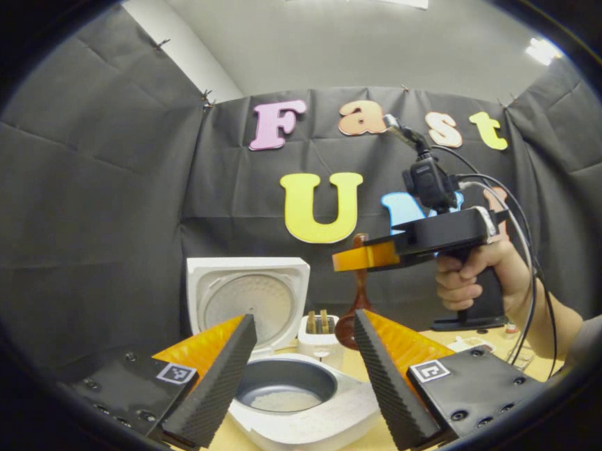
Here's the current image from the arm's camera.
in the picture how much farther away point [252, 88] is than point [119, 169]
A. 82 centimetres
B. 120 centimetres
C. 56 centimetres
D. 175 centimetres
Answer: D
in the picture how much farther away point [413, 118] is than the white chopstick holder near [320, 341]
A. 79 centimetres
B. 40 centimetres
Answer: B
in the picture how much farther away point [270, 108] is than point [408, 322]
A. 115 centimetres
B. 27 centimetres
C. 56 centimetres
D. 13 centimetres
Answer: B
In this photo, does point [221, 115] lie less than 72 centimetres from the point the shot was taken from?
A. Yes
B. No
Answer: B
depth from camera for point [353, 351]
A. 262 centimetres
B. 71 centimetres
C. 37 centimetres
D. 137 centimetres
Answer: B
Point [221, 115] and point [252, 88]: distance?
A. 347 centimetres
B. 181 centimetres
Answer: B
